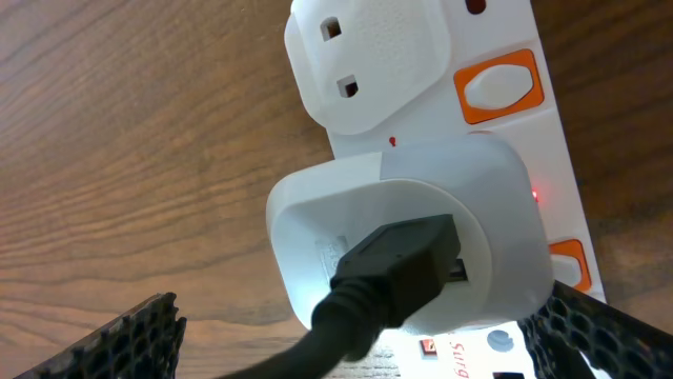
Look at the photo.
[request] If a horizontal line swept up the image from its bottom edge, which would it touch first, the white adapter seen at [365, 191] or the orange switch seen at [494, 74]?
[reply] the white adapter
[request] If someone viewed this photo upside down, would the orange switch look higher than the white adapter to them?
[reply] no
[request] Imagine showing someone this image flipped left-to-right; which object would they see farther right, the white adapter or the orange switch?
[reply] the white adapter
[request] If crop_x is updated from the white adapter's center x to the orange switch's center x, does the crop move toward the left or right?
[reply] right
